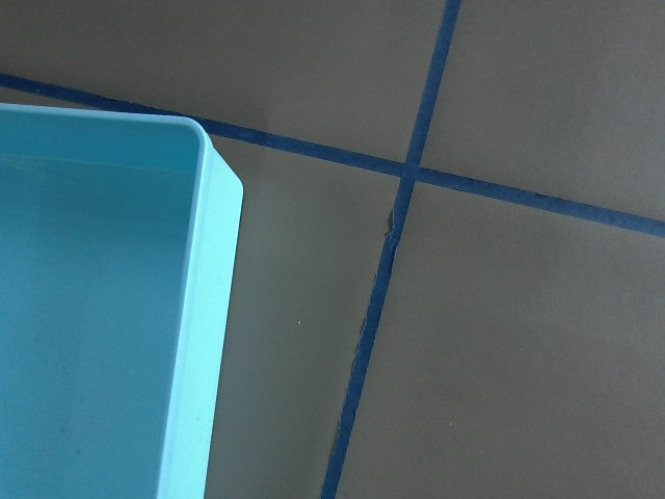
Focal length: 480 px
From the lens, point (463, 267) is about 330 mm away.
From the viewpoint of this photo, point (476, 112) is 335 mm away.
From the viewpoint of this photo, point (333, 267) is 338 mm away.
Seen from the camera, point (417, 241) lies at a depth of 334 mm.
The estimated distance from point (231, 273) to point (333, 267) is 72 mm.
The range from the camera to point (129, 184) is 352 mm.
